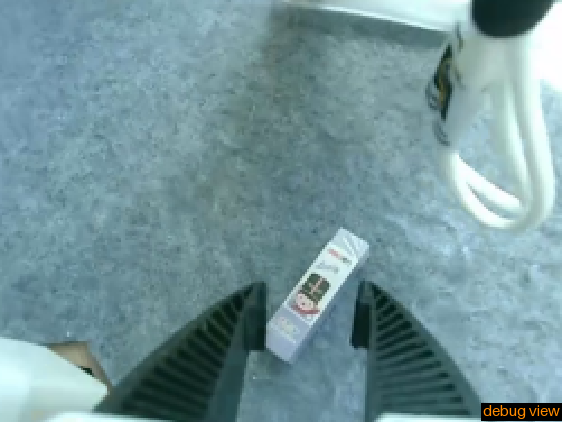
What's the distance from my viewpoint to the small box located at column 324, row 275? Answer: around 7.0 inches
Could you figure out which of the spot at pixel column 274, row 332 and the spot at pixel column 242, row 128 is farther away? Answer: the spot at pixel column 242, row 128
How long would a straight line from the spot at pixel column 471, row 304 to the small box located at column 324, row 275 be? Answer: around 2.5 inches
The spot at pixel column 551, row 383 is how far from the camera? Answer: around 6.1 inches
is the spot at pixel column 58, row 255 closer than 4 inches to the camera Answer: nope
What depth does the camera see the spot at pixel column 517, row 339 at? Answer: around 6.5 inches
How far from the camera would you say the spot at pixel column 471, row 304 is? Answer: around 6.8 inches
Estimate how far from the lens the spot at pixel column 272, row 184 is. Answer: around 8.6 inches
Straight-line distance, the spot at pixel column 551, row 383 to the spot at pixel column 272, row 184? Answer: around 5.8 inches
